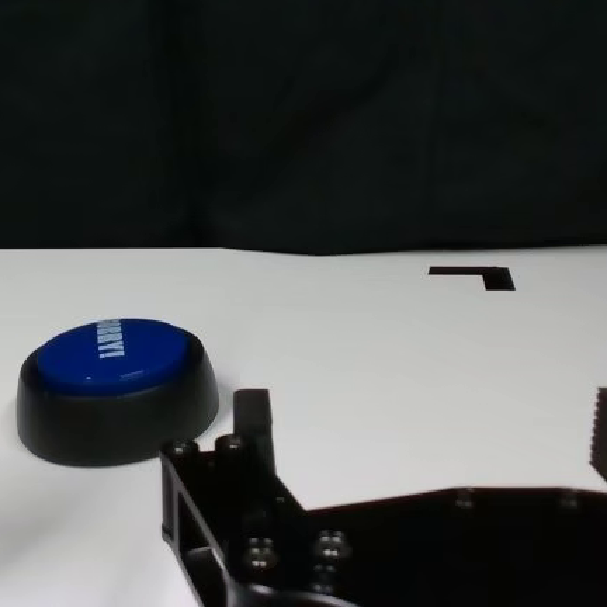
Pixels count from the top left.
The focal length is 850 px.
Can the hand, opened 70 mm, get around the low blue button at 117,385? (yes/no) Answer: No.
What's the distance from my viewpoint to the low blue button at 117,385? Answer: 33.2 cm.
